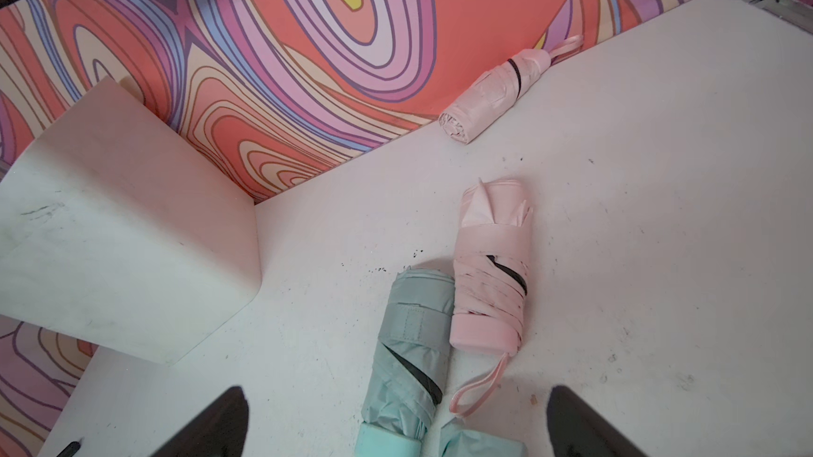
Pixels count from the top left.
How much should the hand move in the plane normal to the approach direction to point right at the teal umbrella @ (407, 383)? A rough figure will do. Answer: You'd move 5 mm to the right and 139 mm down.
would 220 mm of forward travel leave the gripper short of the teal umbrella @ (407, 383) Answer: no
